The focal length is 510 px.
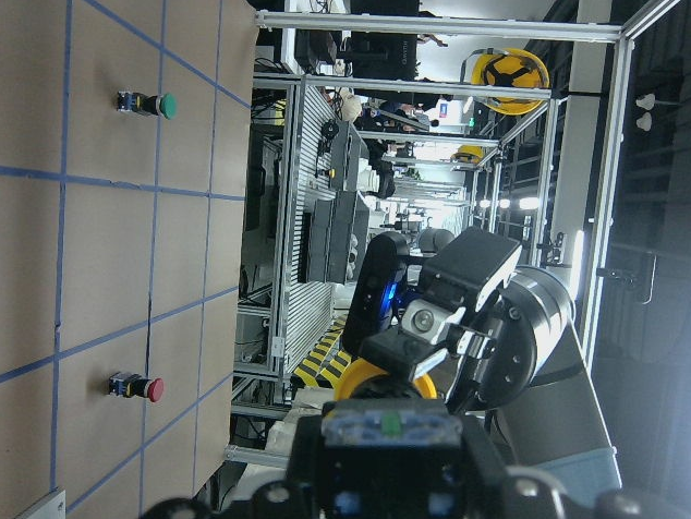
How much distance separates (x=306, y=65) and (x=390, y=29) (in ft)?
2.468

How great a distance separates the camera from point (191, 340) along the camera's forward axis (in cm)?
108.3

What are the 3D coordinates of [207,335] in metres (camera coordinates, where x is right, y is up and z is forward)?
(-0.314, -0.172, 1.167)

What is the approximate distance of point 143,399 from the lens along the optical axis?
0.909m

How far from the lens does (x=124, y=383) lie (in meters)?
0.808

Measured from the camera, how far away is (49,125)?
0.625m

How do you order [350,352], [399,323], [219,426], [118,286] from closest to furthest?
[399,323], [350,352], [118,286], [219,426]

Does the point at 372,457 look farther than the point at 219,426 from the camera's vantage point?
No

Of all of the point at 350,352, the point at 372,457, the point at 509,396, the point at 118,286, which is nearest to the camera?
the point at 372,457

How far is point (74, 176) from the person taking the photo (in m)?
0.678

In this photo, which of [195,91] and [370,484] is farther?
[195,91]

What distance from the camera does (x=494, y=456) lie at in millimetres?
120

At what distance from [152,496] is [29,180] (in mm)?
655

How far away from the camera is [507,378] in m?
0.287

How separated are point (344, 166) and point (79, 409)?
1.883m

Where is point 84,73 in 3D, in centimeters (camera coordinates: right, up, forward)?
(-34.5, 24.6, 67.7)

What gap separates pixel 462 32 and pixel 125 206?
3.492ft

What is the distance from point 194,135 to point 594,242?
1.046 m

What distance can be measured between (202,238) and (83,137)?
1.392 ft

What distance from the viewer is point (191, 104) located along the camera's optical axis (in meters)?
0.989

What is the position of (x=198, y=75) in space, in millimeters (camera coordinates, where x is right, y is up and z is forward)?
(-289, 363, 1010)

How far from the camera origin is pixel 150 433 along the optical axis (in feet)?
3.106
